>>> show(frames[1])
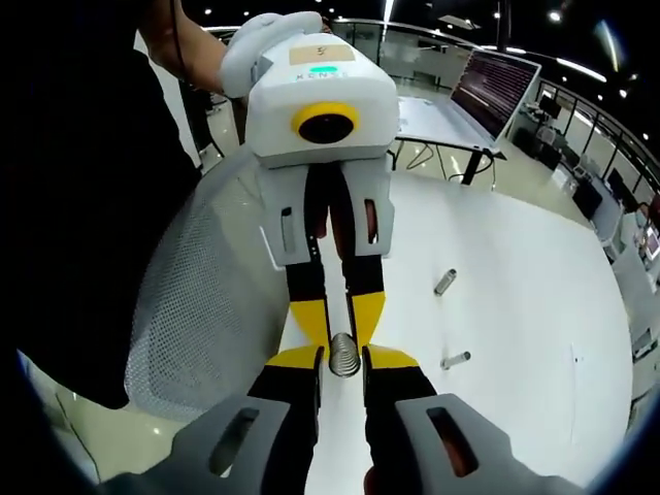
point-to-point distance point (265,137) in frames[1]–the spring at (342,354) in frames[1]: 12 centimeters
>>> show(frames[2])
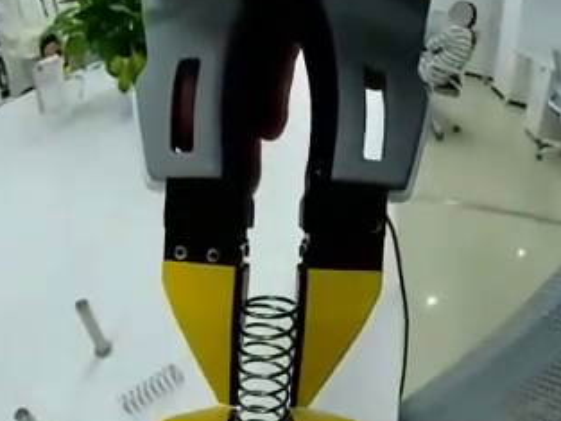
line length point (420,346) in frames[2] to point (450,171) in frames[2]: 153 centimeters
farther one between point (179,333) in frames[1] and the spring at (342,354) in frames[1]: point (179,333) in frames[1]
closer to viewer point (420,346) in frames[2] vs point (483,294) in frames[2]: point (420,346) in frames[2]
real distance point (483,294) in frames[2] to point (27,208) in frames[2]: 162 centimeters
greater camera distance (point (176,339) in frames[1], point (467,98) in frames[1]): point (467,98) in frames[1]
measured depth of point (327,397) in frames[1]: 22 centimeters
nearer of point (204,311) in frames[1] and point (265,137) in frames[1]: point (265,137) in frames[1]
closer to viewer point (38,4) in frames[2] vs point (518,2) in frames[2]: point (38,4) in frames[2]
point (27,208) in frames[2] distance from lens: 46 centimeters
